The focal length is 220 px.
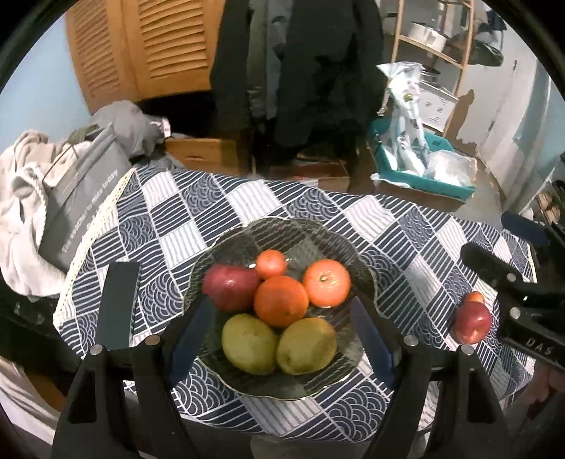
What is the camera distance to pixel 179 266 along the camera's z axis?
0.319 metres

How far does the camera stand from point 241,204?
0.366m

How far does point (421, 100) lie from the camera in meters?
0.531

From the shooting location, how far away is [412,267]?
306 mm

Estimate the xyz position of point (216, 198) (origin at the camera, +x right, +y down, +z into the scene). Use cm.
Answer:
(-11.7, -7.1, 37.6)

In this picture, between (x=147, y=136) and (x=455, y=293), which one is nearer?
(x=455, y=293)

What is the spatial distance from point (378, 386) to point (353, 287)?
0.479 ft

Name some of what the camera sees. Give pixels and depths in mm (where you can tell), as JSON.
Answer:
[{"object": "teal bin", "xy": [423, 173]}, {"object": "black phone", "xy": [117, 303], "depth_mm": 265}, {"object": "small orange fruit", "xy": [474, 297]}, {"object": "loose red apple", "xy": [471, 323]}, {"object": "glass bowl", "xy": [232, 378]}, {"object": "grey bag", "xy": [81, 197]}]

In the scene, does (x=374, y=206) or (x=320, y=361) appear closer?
(x=320, y=361)

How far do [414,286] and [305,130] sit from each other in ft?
1.515

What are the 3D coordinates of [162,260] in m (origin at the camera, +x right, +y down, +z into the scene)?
(-0.199, 0.037, 0.324)

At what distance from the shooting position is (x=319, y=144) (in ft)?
2.809

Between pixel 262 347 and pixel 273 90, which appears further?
pixel 273 90

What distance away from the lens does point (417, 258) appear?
322mm

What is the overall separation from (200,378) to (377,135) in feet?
2.258

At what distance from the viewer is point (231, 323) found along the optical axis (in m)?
0.233

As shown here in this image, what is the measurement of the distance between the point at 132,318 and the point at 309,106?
58.9 centimetres

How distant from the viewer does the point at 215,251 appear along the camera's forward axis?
33.4 cm
